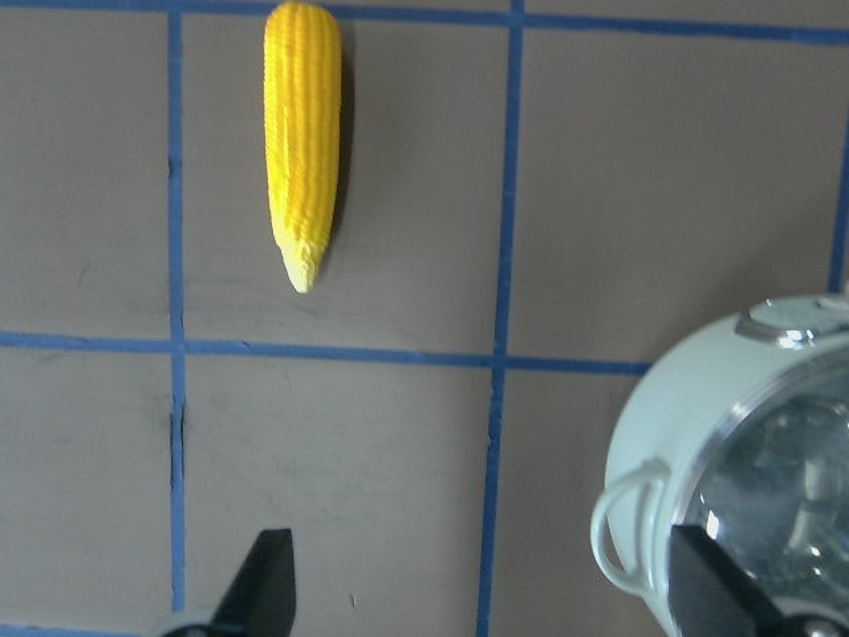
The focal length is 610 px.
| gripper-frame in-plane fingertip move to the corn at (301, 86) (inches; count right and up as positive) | [-3.8, 7.3] |
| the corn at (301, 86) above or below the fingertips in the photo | above |
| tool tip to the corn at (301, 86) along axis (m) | 0.267 |
